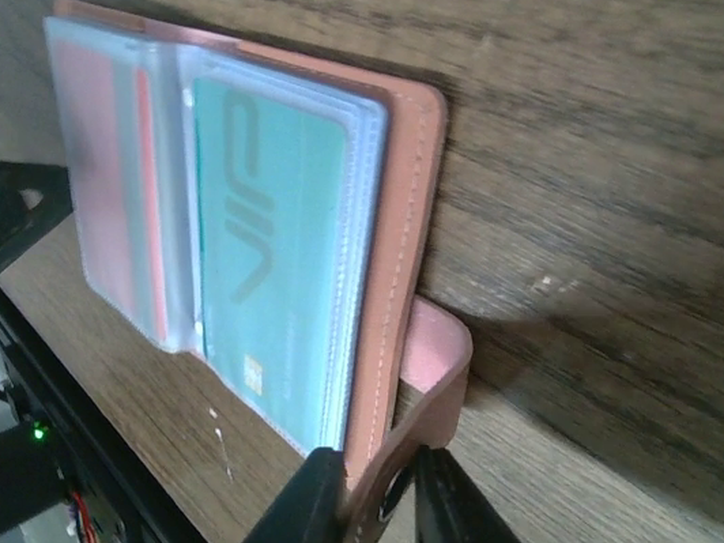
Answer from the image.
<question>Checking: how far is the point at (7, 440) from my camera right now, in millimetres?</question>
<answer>344 mm</answer>
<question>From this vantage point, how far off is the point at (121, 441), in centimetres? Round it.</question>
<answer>32 cm</answer>
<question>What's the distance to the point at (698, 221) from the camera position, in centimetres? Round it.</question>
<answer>7 cm</answer>
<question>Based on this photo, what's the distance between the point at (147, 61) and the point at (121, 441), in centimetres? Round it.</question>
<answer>26 cm</answer>
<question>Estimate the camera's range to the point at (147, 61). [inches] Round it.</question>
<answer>5 in</answer>
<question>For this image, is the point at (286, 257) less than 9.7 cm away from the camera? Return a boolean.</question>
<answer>False</answer>
